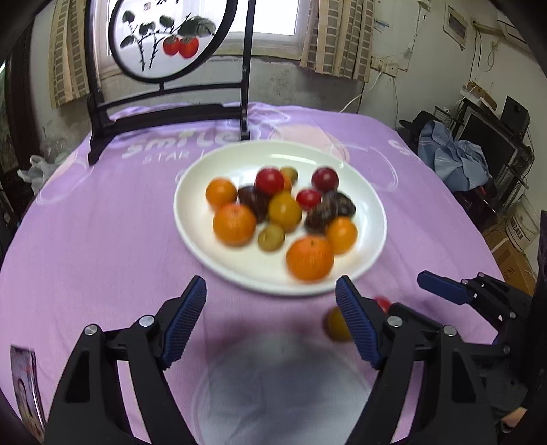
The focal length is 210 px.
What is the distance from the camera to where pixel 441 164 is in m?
0.71

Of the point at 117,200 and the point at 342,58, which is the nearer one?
the point at 117,200

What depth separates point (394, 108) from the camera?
966 mm

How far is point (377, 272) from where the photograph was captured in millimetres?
216

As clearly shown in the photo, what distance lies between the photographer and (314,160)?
32.0 centimetres

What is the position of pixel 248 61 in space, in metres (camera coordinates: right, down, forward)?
(-0.041, -0.307, 0.304)

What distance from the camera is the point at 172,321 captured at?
0.245 feet

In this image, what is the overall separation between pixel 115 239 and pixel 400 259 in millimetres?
357

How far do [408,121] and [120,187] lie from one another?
4.853 feet

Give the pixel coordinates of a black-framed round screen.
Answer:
(163, 37)

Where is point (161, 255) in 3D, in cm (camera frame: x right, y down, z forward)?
(-11.8, 3.2, 20.3)

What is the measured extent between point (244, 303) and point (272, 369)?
0.215 ft

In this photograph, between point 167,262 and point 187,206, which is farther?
point 187,206

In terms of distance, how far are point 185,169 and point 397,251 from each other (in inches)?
12.85

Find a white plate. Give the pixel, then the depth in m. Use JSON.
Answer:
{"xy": [371, 239], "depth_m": 0.219}

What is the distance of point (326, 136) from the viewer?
397 mm

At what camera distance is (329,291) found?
197mm

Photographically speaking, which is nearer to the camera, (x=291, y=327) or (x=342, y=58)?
(x=291, y=327)

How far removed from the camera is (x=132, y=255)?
198 mm
